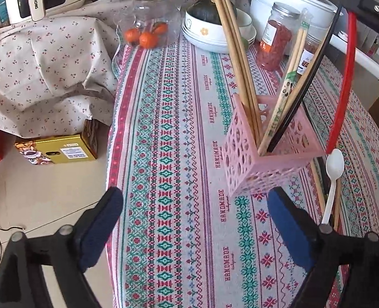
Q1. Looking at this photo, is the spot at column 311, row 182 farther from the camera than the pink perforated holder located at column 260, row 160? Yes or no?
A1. yes

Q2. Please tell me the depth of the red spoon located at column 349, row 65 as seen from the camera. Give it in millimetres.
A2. Around 94 millimetres.

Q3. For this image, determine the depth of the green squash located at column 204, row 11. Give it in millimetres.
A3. About 312 millimetres from the camera.

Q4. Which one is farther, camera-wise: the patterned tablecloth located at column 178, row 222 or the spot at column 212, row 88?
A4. The spot at column 212, row 88, by depth.

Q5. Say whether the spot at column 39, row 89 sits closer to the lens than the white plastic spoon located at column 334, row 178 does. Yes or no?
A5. no

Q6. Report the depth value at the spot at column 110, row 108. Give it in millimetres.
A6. Somewhere near 556 millimetres.

